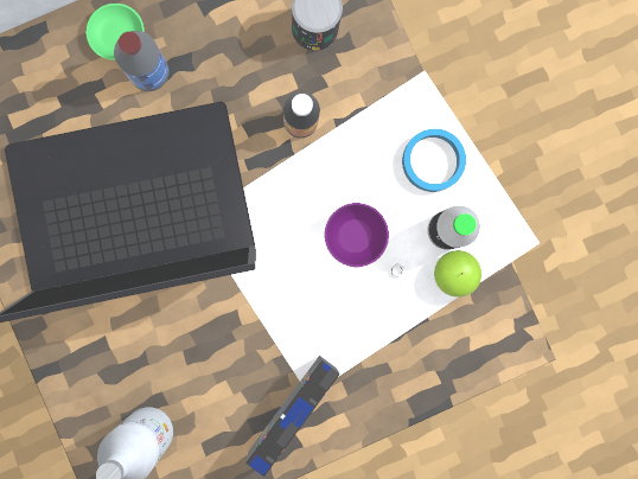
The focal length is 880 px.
Find the depth of the bowl at column 110, row 27. 1.37 m
More than 0.63 m between the camera and point column 460, row 241? yep
How far is the can at column 316, row 16 to the box at column 292, row 415? 0.58 m
Depth of the box at column 292, row 415 from the viewer? 1.27 m
I need the actual distance from the bowl at column 110, row 27 to point column 219, row 208, not the on-screen one. 0.33 m
What depth would a depth sensor at the camera report for the can at column 316, row 16? 1.28 m
In the actual world, point column 102, row 238 is how far from point column 453, row 240? 0.53 m
